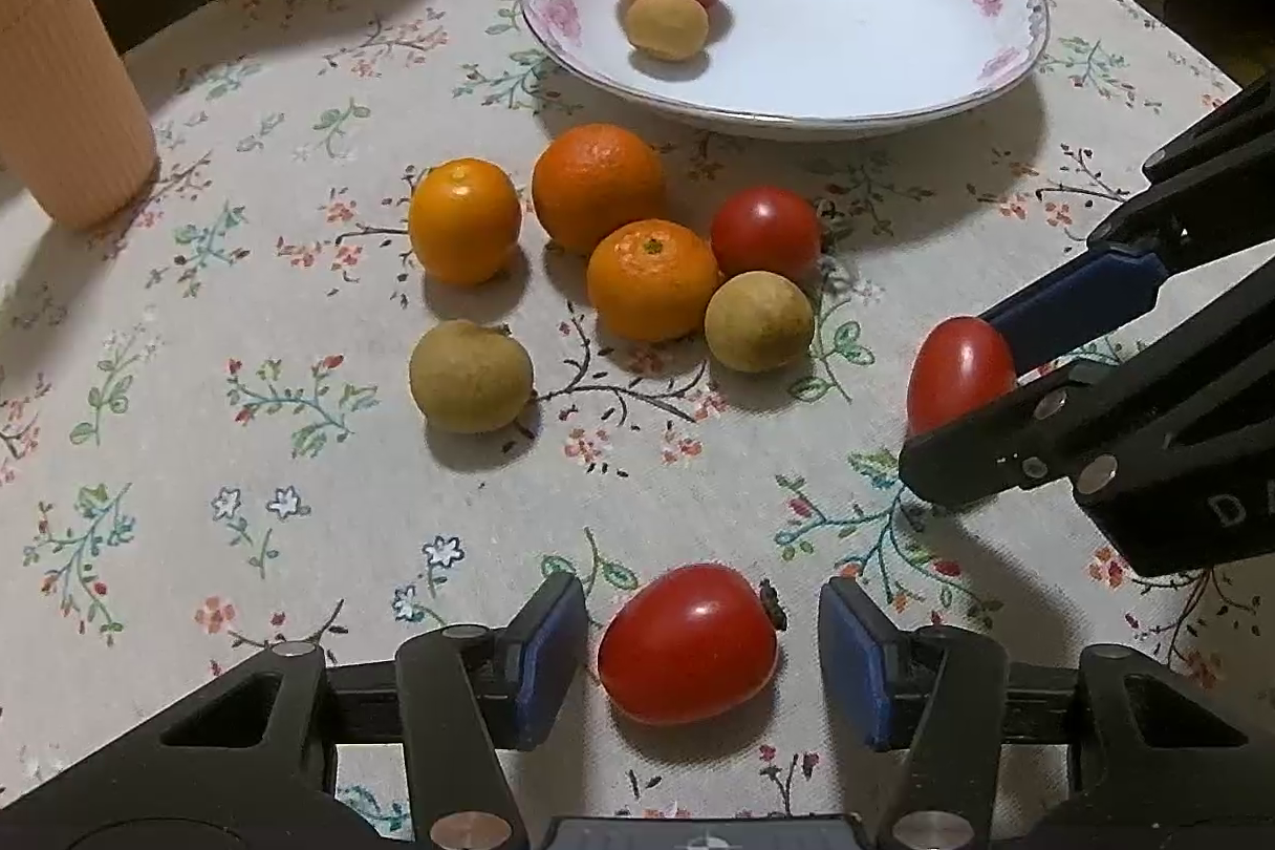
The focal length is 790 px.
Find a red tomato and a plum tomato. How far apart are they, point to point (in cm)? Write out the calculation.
Red tomato: at (689, 645), depth ≈ 13.9 cm
Plum tomato: at (962, 378), depth ≈ 16.6 cm
Gap across the image ≈ 7.7 cm
Depth gap = 16.6 − 13.9 = 2.7 cm
Distance = √(gap across the image² + depth gap²) = √(7.7² + 2.7²) = 8.2 cm
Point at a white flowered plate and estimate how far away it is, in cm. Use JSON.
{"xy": [1003, 58], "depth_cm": 22.4}
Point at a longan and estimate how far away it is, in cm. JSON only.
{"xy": [668, 23], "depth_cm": 23.3}
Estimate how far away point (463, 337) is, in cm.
17.5
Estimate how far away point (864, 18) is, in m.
0.27
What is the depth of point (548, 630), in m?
0.12
